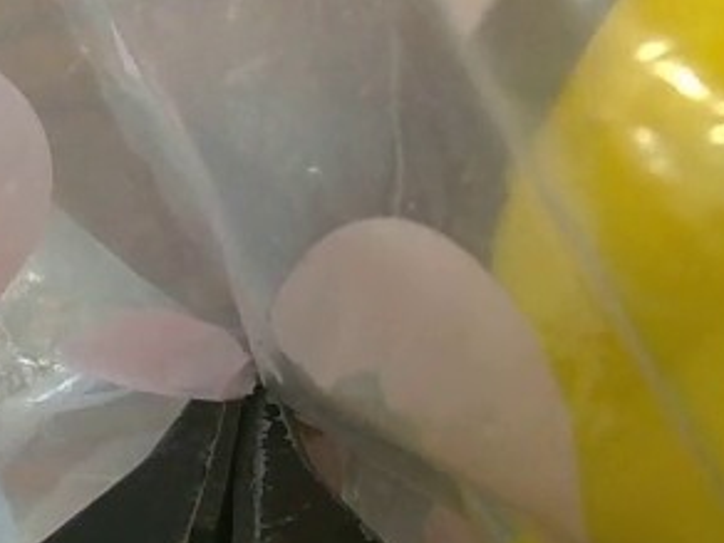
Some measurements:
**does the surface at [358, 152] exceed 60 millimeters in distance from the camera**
Yes

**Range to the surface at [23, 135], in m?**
0.138 meters

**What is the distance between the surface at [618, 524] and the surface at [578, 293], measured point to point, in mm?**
27 millimeters

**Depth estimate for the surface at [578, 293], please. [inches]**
4.4 inches

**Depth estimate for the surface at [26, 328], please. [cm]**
14.6 centimeters

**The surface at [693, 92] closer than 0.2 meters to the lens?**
Yes

